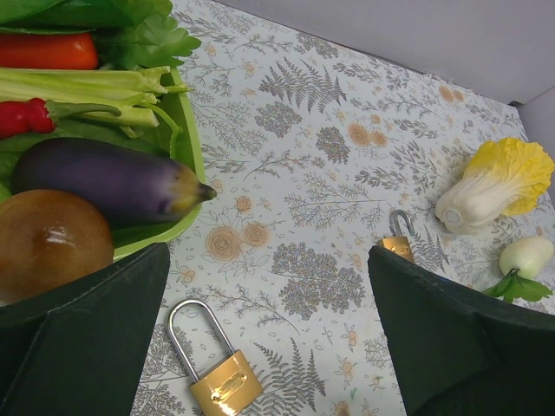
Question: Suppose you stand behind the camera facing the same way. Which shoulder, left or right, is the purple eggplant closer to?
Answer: Left.

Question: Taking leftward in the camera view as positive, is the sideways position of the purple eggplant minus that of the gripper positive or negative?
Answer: Positive.

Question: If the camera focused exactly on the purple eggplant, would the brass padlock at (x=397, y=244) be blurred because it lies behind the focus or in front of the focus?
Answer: Behind the focus.

